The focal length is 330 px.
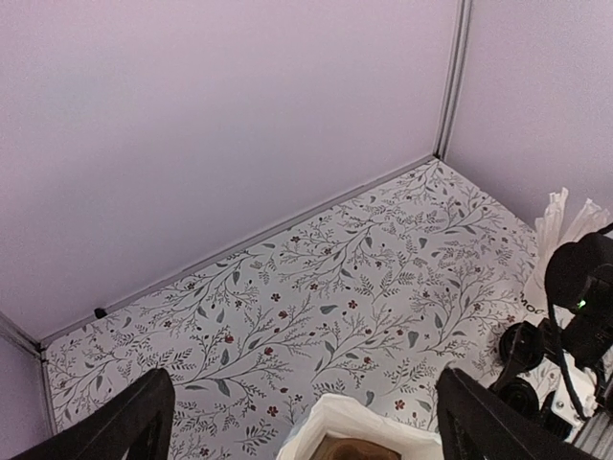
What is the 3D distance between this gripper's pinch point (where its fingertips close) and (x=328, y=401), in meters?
0.158

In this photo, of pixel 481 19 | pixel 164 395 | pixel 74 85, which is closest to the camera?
pixel 164 395

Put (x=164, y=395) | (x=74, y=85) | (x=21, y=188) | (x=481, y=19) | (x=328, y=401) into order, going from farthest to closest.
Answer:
(x=481, y=19)
(x=21, y=188)
(x=74, y=85)
(x=328, y=401)
(x=164, y=395)

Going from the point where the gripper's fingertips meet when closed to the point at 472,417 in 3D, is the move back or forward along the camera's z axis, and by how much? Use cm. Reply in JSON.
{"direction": "back", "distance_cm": 2.5}

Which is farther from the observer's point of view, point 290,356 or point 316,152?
point 316,152

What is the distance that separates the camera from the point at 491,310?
540mm

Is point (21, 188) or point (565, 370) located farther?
point (21, 188)

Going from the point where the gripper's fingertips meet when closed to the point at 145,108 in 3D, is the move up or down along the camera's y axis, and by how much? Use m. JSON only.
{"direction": "up", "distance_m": 0.227}

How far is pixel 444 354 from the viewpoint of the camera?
19.42 inches

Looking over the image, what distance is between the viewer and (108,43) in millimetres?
339

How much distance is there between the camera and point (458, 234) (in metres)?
0.677

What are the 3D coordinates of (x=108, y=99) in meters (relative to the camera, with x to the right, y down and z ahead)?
(-0.279, -0.181, 0.387)

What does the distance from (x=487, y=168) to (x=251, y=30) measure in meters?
0.701

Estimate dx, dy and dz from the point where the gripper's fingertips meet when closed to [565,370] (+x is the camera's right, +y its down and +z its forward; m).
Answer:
(0.258, 0.091, 0.135)

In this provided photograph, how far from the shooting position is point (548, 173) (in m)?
0.627

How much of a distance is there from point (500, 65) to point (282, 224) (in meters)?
0.651

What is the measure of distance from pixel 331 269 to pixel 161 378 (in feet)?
1.824

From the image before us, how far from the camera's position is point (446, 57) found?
702 mm

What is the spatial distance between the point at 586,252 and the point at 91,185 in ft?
2.063

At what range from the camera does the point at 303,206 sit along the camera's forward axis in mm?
751

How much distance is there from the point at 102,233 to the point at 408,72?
71.9cm

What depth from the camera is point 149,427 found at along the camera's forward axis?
79mm

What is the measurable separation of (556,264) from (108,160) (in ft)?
1.927

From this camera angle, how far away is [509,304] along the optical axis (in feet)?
1.786

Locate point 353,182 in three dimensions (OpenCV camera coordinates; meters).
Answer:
(0.124, -0.106, 0.795)

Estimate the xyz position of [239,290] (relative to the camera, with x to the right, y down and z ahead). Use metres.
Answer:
(-0.122, 0.124, 0.607)

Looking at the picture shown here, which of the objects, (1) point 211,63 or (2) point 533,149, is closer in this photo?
(1) point 211,63
